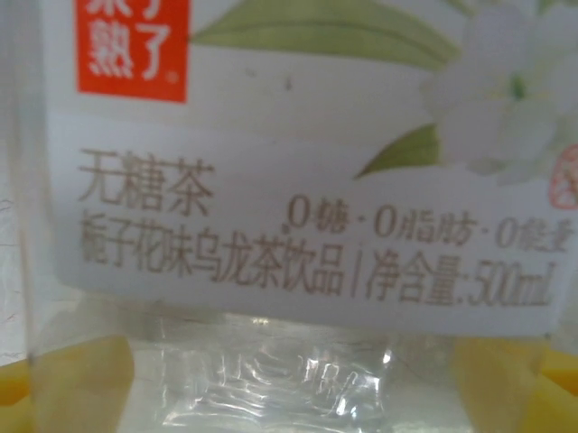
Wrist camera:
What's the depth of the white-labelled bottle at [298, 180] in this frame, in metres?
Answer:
0.080
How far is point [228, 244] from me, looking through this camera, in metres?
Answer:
0.085
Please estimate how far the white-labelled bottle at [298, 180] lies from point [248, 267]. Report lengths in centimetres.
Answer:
2.4
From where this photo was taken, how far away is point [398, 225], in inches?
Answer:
3.2
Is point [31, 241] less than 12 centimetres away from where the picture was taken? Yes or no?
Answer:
yes
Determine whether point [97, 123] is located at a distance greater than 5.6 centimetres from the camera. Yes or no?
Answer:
yes
